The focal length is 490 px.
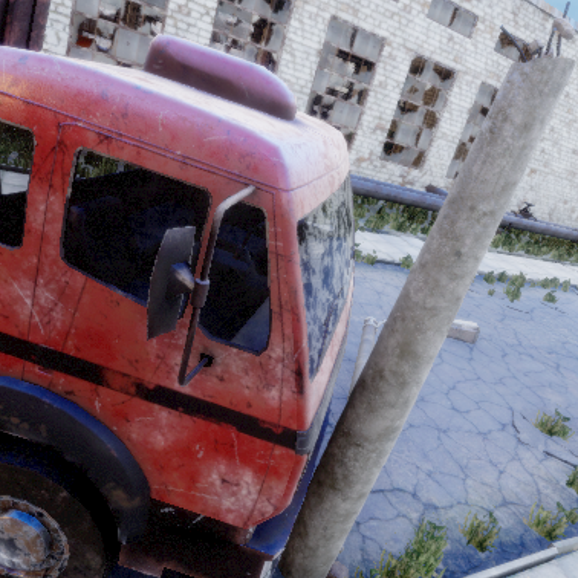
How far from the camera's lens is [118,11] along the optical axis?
32723mm

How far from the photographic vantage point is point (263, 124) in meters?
2.78

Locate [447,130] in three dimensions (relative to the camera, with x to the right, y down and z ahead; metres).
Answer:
(8.24, -8.21, 24.20)

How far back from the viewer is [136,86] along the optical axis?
8.02 ft

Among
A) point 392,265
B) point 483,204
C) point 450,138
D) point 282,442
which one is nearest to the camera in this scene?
point 282,442

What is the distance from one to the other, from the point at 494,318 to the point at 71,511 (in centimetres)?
1126

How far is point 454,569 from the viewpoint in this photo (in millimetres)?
4986

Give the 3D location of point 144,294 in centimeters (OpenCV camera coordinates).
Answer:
(-93, 3, 337)

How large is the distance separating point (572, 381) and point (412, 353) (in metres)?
8.38

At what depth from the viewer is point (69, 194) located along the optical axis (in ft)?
8.47

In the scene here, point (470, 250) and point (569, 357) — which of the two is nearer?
point (470, 250)

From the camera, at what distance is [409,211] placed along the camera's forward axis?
2063cm

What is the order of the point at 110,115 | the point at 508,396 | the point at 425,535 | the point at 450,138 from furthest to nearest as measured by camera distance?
the point at 450,138, the point at 508,396, the point at 425,535, the point at 110,115

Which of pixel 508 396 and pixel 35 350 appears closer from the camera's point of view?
pixel 35 350

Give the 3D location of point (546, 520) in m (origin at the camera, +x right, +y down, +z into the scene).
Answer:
(3.07, 2.74, 5.56)

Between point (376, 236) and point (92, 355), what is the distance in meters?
14.8

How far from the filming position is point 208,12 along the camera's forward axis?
18.2 metres

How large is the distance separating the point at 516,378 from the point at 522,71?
7822 mm

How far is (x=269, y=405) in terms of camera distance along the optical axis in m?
2.74

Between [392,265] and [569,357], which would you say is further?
[392,265]

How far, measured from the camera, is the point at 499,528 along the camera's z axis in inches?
201

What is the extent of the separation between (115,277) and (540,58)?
3033 mm

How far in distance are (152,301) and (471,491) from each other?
5.52m
